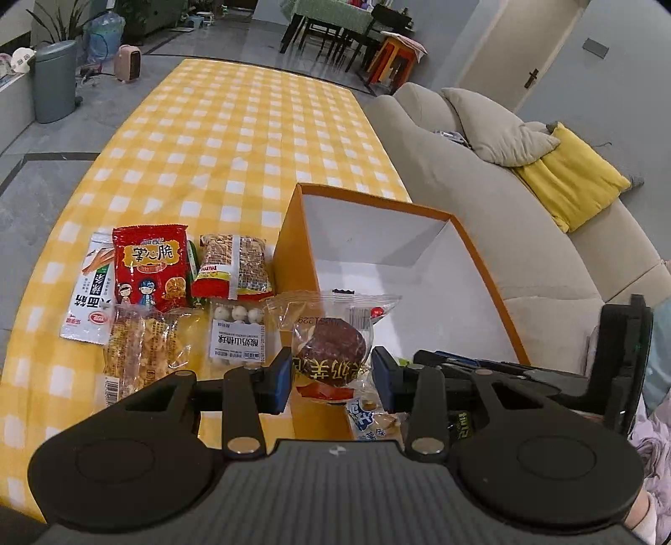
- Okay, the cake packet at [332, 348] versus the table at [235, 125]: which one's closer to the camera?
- the cake packet
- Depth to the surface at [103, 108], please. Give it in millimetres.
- 1073 millimetres
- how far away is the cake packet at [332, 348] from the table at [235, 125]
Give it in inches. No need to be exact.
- 22 inches
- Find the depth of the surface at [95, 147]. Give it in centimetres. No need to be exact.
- 90 centimetres
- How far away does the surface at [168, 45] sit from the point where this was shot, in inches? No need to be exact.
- 77 inches
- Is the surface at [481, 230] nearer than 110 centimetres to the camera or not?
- yep
